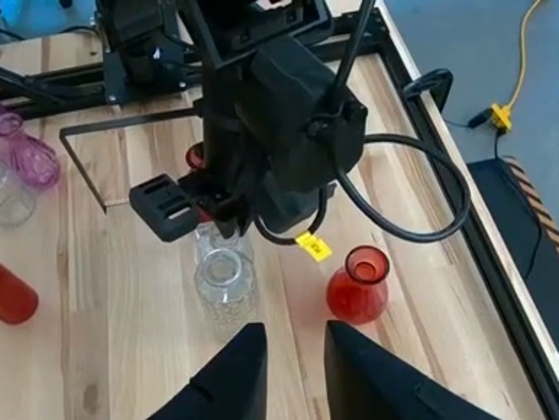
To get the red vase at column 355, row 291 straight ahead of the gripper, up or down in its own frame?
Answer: Down
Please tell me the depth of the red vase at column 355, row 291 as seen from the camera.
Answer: 48.0 cm
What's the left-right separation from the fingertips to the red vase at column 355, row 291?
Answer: Right 9.6 cm
